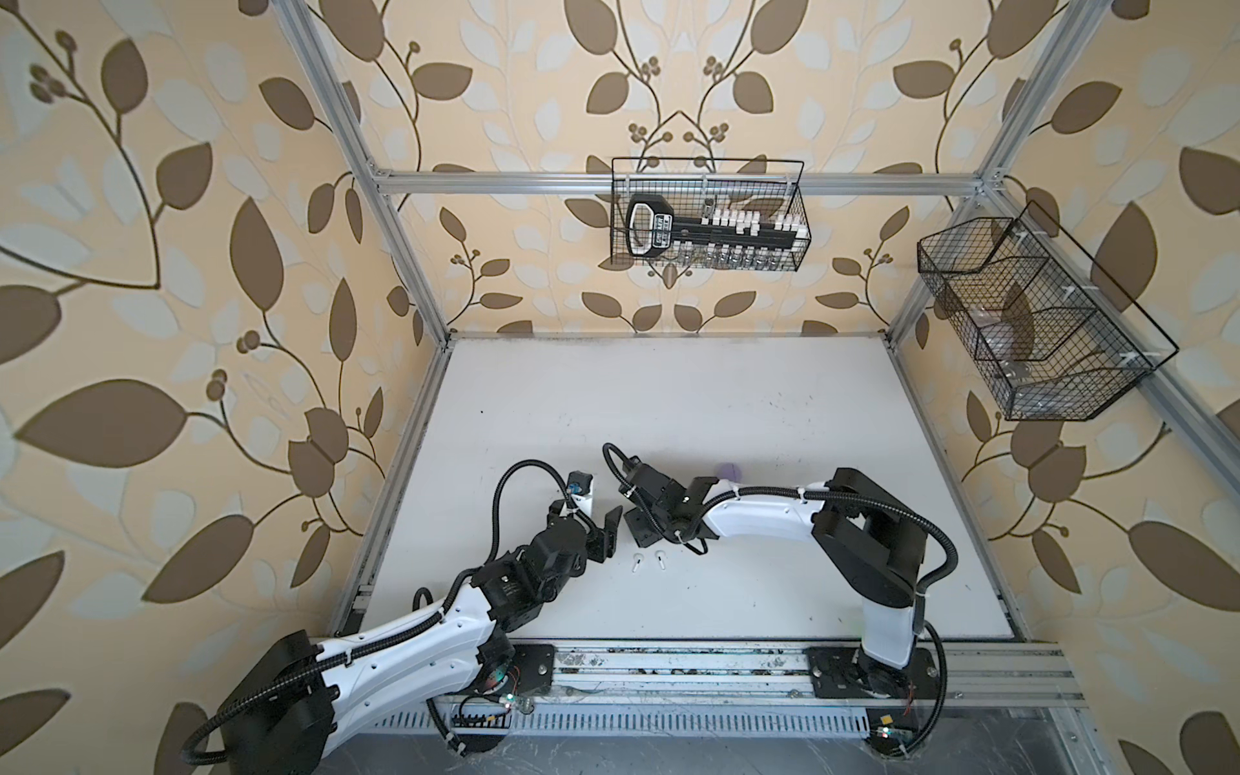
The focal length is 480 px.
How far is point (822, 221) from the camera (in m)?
1.003
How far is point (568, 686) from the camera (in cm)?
74.2
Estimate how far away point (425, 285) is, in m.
1.143
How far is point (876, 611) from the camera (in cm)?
55.8
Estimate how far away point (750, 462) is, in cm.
97.6
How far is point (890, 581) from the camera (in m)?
0.472
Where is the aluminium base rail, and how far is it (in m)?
(585, 675), 0.763 m
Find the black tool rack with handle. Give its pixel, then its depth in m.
(652, 227), 0.847 m
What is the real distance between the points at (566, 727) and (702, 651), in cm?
23.7
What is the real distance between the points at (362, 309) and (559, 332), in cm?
46.9
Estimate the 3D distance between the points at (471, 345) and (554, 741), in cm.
86.9
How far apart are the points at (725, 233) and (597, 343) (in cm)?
49.3
